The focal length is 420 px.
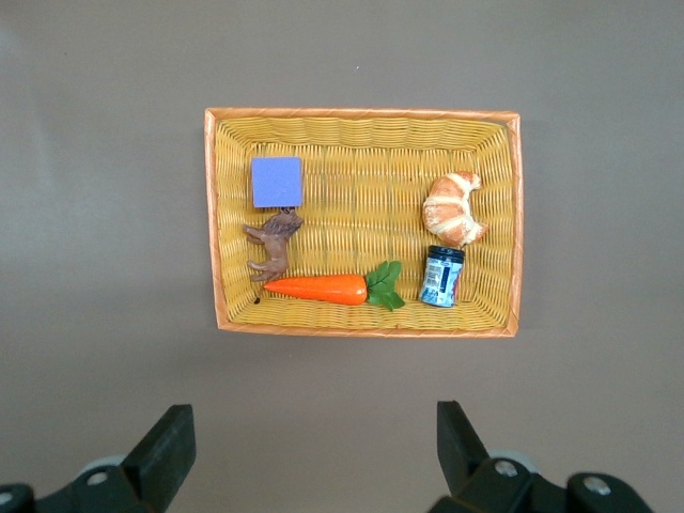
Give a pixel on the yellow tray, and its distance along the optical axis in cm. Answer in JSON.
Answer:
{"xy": [214, 214], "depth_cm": 52.2}

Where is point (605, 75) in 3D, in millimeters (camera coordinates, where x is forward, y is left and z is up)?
(558, -356, 250)

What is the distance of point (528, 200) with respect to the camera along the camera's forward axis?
0.576 m

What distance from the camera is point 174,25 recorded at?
561 millimetres

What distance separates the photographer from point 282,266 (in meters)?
0.570

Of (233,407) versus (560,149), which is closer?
(560,149)

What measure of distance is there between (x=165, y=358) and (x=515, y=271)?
0.507 m

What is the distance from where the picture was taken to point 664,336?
59.1 centimetres

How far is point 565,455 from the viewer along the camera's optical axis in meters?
0.610

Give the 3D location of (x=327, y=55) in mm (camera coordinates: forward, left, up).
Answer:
(562, 23, 277)

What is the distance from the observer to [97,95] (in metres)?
0.572

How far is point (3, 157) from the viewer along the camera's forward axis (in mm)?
582

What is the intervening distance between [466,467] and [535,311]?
1.754 feet

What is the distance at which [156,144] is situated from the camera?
578 millimetres

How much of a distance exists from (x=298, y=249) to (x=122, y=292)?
0.266m

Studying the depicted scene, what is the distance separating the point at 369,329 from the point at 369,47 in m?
0.380

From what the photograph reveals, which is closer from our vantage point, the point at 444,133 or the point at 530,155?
the point at 444,133

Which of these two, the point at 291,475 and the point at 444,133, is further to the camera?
the point at 291,475
